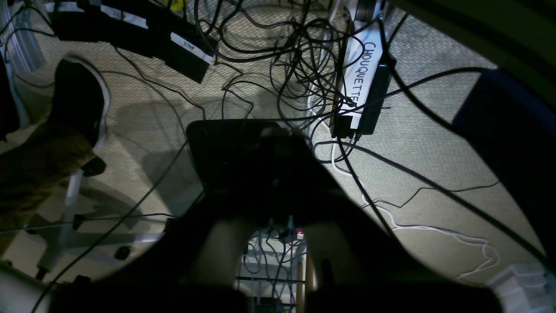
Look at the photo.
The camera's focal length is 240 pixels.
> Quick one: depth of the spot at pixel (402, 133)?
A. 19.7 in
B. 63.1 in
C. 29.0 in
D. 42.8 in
C
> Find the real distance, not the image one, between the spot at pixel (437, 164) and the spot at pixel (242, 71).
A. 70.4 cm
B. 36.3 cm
A
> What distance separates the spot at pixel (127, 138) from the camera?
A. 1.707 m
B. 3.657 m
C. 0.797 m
C
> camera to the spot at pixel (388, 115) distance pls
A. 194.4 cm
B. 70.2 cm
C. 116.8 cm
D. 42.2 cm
B
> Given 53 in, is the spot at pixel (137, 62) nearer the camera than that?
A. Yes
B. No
A
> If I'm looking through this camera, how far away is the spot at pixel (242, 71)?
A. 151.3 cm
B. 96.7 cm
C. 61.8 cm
C
